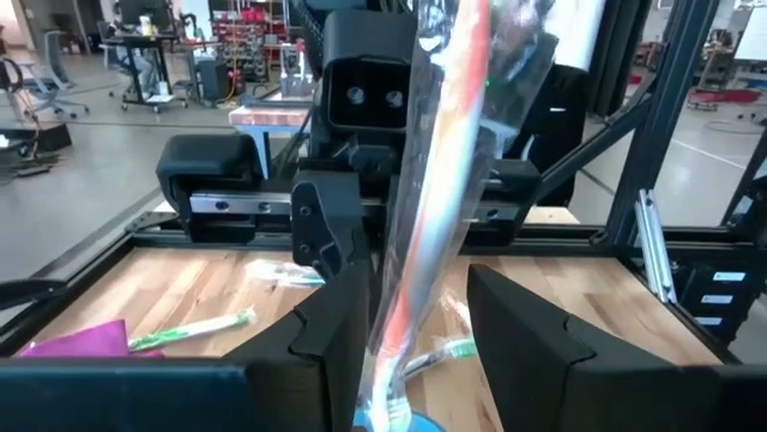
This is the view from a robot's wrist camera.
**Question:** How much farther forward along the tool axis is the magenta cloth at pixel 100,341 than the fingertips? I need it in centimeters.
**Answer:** 21.8 cm

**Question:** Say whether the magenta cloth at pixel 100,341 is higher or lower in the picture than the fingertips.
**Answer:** lower

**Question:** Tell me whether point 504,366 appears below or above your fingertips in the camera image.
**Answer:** below

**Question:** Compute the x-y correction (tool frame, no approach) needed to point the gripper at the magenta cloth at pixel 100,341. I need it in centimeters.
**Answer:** left by 29.3 cm, down by 18.7 cm

